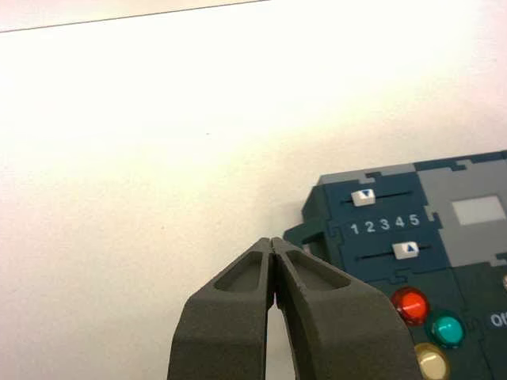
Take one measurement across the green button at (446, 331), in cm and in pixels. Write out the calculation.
Actual size ≈ 2.4 cm
Edges: (438, 340), (458, 321)
Apparent size = √((458 - 438)² + (340 - 321)²) = 28 px
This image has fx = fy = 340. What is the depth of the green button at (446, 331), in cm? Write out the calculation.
Depth = focal length × actual size / apparent size = 340 × 2.4 / 28 = 29.1 cm
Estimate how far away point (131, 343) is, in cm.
36.1
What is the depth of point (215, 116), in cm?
46.8
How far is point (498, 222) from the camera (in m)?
0.328
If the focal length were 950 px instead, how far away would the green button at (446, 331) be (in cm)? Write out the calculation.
Depth = focal length × actual size / apparent size = 950 × 2.4 / 28 = 81.4 cm
